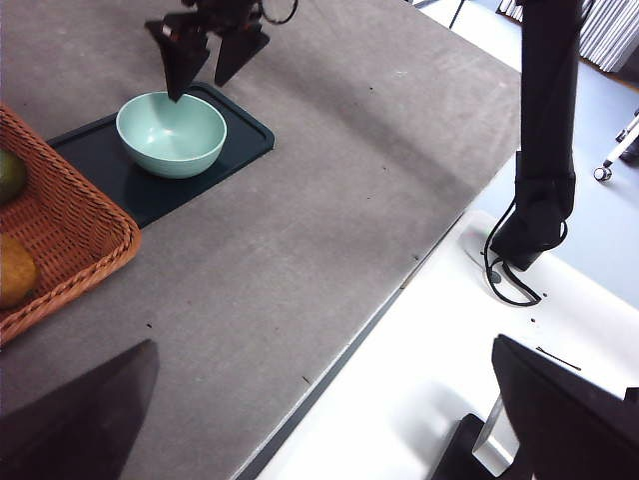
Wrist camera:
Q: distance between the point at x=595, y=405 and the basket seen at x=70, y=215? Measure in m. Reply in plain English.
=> The direct distance between the point at x=595, y=405 and the basket seen at x=70, y=215 works out to 0.484 m.
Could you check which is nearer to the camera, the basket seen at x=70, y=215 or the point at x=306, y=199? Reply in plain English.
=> Looking at the basket seen at x=70, y=215 and the point at x=306, y=199, the camera sits closer to the basket seen at x=70, y=215.
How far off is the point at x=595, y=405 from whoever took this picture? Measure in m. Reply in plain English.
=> The range from the camera to the point at x=595, y=405 is 0.085 m.
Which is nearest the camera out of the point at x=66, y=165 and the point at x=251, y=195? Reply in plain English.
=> Out of the point at x=66, y=165 and the point at x=251, y=195, closest to the camera is the point at x=66, y=165.
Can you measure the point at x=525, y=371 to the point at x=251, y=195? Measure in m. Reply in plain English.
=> From the point at x=525, y=371 to the point at x=251, y=195 it is 0.501 m.
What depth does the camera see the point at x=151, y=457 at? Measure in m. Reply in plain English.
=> By my estimate, the point at x=151, y=457 is 0.372 m from the camera.
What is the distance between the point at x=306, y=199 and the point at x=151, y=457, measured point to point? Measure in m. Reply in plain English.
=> The point at x=306, y=199 and the point at x=151, y=457 sit about 0.341 m from each other.
